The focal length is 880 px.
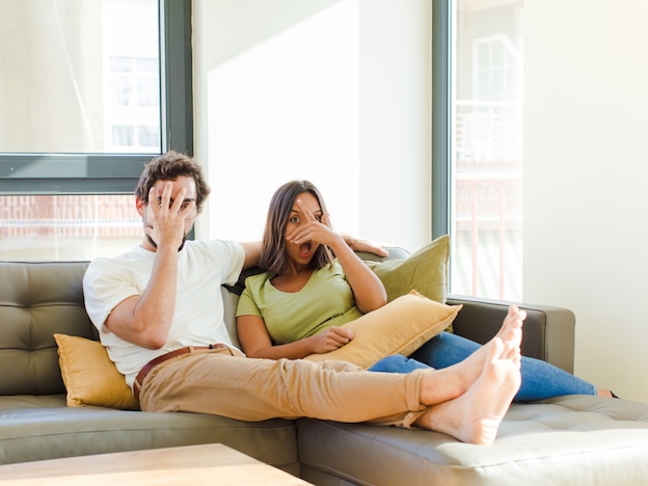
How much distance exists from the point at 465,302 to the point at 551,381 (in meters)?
0.55

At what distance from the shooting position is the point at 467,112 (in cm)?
391

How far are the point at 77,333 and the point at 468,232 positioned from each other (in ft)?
6.25

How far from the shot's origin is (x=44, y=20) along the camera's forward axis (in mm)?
3561

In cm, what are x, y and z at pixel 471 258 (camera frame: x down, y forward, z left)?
(7, 387, -65)

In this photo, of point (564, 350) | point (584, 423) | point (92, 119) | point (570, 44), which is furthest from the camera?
point (92, 119)

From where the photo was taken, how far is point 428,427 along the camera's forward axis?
1.95 m

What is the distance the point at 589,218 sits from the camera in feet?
9.84

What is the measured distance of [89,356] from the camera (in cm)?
250

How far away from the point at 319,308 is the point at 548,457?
1085 mm

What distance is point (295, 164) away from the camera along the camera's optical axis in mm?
3795

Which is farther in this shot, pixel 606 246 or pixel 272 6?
pixel 272 6

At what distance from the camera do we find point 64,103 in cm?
360

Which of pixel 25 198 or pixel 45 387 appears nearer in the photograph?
pixel 45 387

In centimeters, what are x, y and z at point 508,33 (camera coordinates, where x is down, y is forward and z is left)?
(-86, 362, -76)

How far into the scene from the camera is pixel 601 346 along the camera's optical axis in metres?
2.97

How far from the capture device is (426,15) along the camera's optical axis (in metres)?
4.07

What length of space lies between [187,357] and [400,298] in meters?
0.67

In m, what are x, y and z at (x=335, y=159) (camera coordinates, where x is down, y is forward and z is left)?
(-0.37, 3.87, -0.05)

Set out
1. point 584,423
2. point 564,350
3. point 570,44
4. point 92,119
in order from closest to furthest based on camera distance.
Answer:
point 584,423
point 564,350
point 570,44
point 92,119

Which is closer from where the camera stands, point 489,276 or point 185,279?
point 185,279

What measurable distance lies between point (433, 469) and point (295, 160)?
2.25 metres

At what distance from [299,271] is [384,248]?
0.42m
